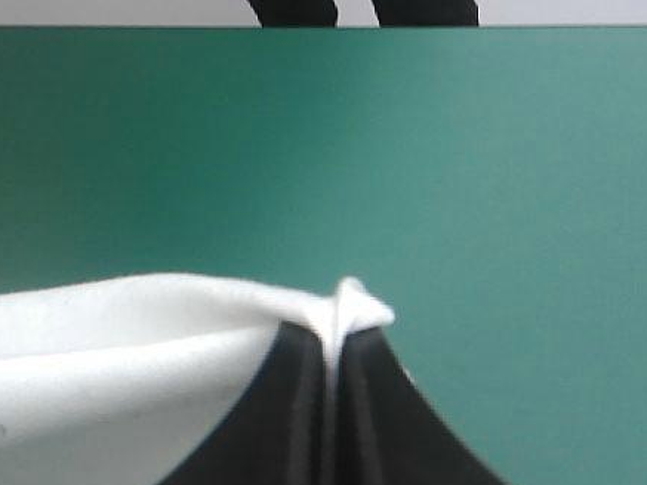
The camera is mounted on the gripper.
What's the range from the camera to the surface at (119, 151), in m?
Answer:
Roughly 0.570 metres
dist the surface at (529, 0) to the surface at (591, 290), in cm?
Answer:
Roughly 110.1 centimetres
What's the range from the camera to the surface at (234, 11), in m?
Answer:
Roughly 1.576 metres
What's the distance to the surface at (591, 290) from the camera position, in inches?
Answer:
Roughly 19.0 inches
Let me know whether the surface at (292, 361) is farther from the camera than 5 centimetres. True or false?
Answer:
True
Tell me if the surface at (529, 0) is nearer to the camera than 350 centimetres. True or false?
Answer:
True
